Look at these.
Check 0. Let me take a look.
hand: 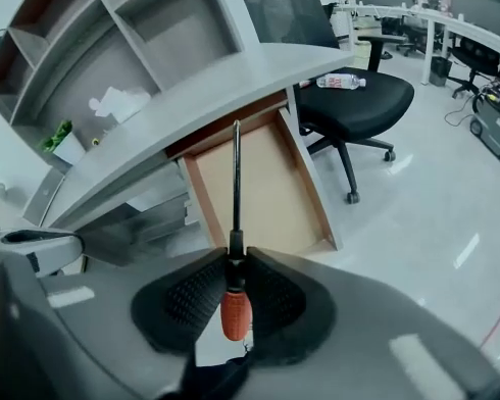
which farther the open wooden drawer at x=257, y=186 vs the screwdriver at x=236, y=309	The open wooden drawer
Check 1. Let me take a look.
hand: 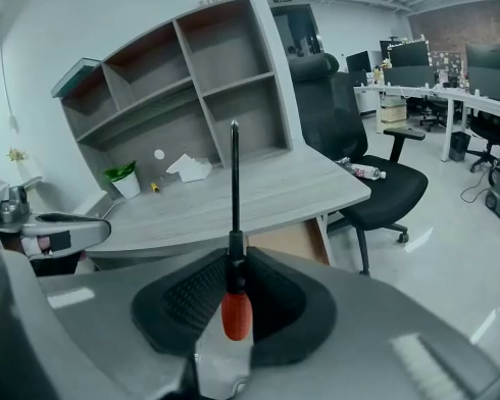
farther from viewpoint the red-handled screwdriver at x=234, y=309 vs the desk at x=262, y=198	The desk
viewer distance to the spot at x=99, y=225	5.7 inches
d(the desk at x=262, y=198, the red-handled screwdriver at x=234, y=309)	10.5 inches
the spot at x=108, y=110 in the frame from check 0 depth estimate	11.6 inches
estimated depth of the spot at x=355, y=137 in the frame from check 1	32.8 inches
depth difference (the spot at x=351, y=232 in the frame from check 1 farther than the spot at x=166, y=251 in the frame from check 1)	26.0 inches
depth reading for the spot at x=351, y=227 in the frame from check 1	39.6 inches
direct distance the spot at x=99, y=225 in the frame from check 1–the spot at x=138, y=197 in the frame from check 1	20.7 inches
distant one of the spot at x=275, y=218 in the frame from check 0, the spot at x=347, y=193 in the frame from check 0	The spot at x=347, y=193 in the frame from check 0
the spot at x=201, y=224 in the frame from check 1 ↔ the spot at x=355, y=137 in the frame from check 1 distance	40.1 inches
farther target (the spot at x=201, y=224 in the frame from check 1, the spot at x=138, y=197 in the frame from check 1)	The spot at x=138, y=197 in the frame from check 1
